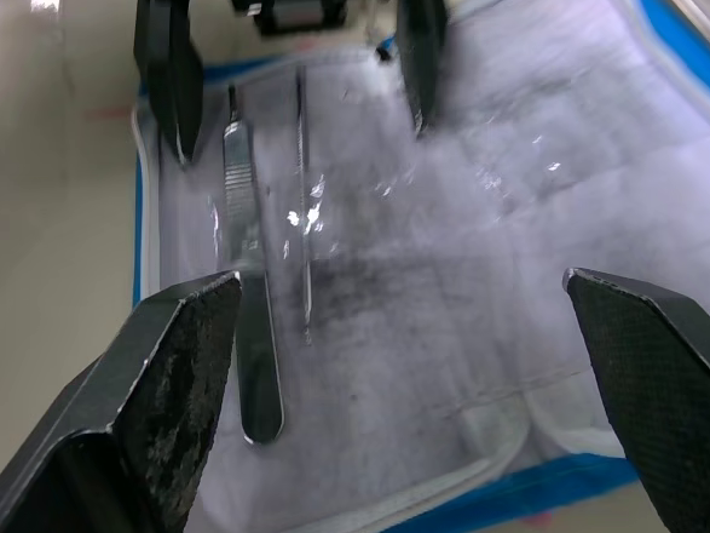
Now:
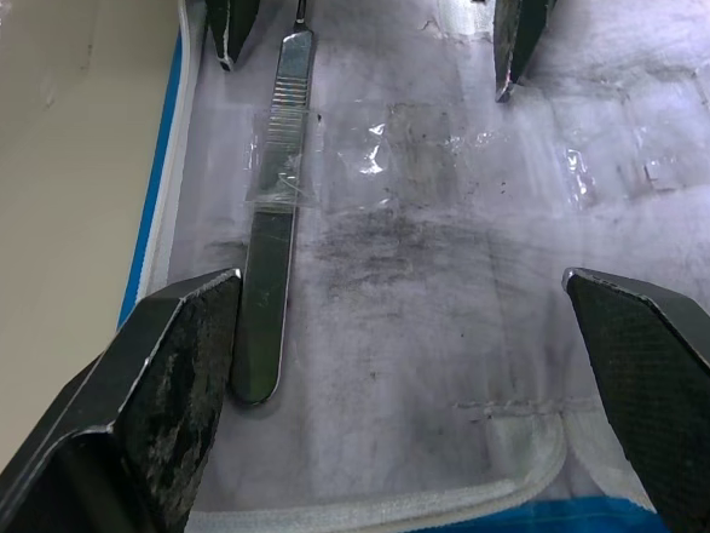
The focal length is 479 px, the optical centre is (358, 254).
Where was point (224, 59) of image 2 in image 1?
[180, 160]
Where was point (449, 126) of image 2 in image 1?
[378, 173]
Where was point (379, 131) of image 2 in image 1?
[320, 191]
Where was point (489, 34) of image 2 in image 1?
[399, 89]
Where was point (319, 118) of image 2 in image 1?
[268, 191]
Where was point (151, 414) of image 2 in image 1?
on the gripper
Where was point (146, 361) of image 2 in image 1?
on the gripper
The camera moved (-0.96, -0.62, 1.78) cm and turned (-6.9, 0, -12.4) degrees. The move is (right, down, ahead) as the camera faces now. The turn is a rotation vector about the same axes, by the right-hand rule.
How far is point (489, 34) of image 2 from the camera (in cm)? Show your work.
Same point in image 1: (399, 89)
Lens distortion: small
Corrected for the turn = (399, 89) rotated by (6.9, 0, 12.4) degrees = (444, 35)
Shift in x = 444 - 489 = -45 px
Pixels from centre = 444 - 358 = 86 px
Depth = (focal length * move right - pixels from centre * move ahead) / shift = (479 * (-0.96) - 86 * 1.78) / (-45) = (-459.84 - 153.08) / (-45) = -612.92 / (-45) = 13.6 cm
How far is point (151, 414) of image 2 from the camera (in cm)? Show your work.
Same point in image 1: it moves with the camera, so can't triangulate
Depth ~ 6.0 cm
